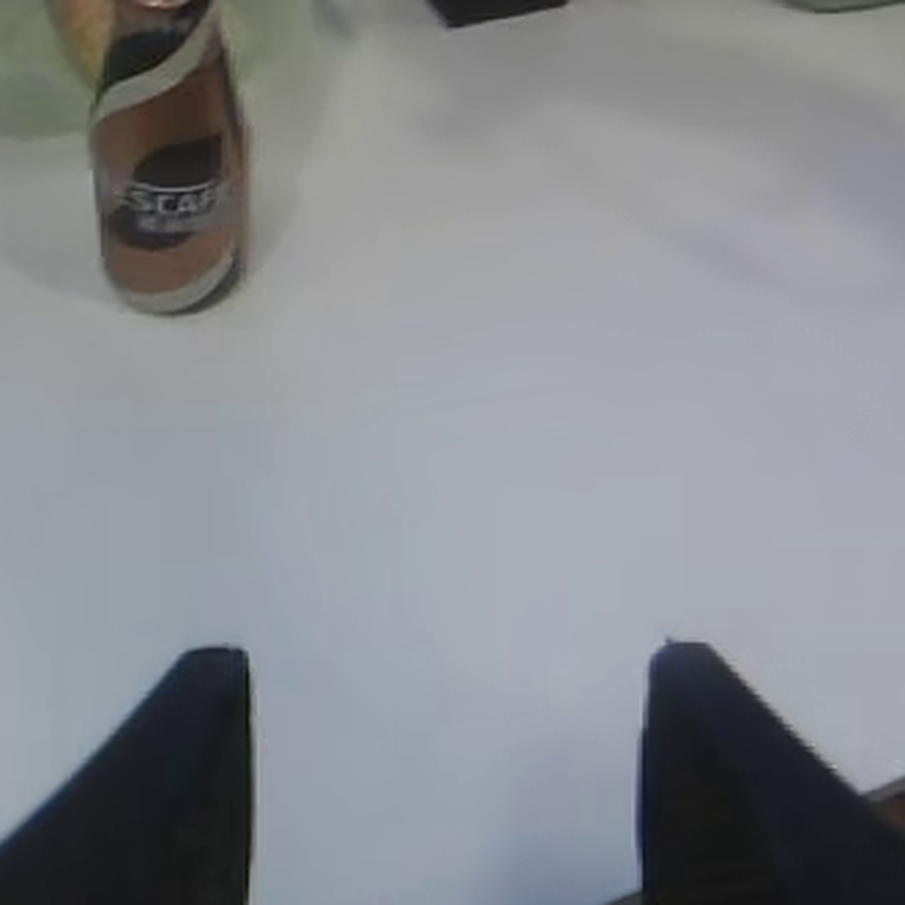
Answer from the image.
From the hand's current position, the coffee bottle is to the left.
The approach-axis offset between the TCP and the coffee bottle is 0.363 m.
